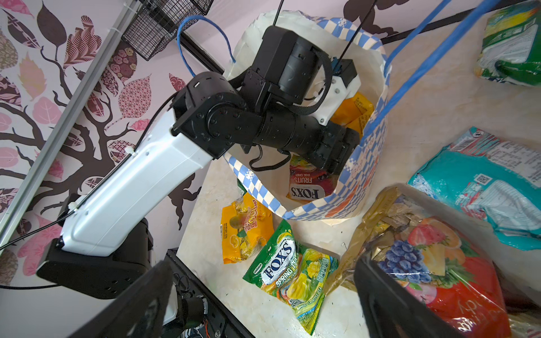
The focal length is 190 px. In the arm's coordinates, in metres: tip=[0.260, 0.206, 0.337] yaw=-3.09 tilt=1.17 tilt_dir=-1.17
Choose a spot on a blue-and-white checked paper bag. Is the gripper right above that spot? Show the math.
Blue-and-white checked paper bag: at (329, 33)
Going straight down, the gripper lands at: (391, 290)
Gap right in the picture ≈ 0.056 m, ignoring height (the point only appears left of the landing spot because of the viewpoint)
Gap up in the picture ≈ 0.297 m
Picture right, in the arm's axes = (cos(yaw), sin(yaw)) = (cos(-3.09), sin(-3.09)) = (-0.999, -0.052)
Picture up, in the arm's axes = (-sin(yaw), cos(yaw)) = (0.052, -0.999)
Move = gap right × picture right + gap up × picture up = 0.056 × (-0.999, -0.052) + 0.297 × (0.052, -0.999) = (-0.041, -0.300) m
Target = tip + move = (0.260, 0.206) + (-0.041, -0.300) = (0.219, -0.094) m
Length of the move = √((-0.041)² + (-0.300)²) = 0.303 m
Lined up (within 0.02 m)? 0.303 ≥ 0.02, so no
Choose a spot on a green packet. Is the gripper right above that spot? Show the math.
Green packet: at (290, 270)
Going straight down, the gripper lands at: (391, 290)
Gap right in the picture ≈ -0.167 m
Gap up in the picture ≈ 0.033 m
Picture right, in the arm's axes = (cos(yaw), sin(yaw)) = (cos(-3.09), sin(-3.09)) = (-0.999, -0.052)
Picture up, in the arm's axes = (-sin(yaw), cos(yaw)) = (0.052, -0.999)
Move = gap right × picture right + gap up × picture up = -0.167 × (-0.999, -0.052) + 0.033 × (0.052, -0.999) = (0.169, -0.024) m
Target = tip + move = (0.260, 0.206) + (0.169, -0.024) = (0.429, 0.182) m
Length of the move = √(0.169² + (-0.024)²) = 0.171 m
Lined up (within 0.02 m)? 0.171 ≥ 0.02, so no
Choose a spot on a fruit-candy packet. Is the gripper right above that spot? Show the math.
Fruit-candy packet: at (246, 217)
Going straight down, the gripper lands at: (391, 290)
Gap right in the picture ≈ -0.263 m
Gap up in the picture ≈ 0.146 m
Picture right, in the arm's axes = (cos(yaw), sin(yaw)) = (cos(-3.09), sin(-3.09)) = (-0.999, -0.052)
Picture up, in the arm's axes = (-sin(yaw), cos(yaw)) = (0.052, -0.999)
Move = gap right × picture right + gap up × picture up = -0.263 × (-0.999, -0.052) + 0.146 × (0.052, -0.999) = (0.270, -0.132) m
Target = tip + move = (0.260, 0.206) + (0.270, -0.132) = (0.530, 0.074) m
Length of the move = √(0.270² + (-0.132)²) = 0.301 m
Lined up (within 0.02 m)? 0.301 ≥ 0.02, so no
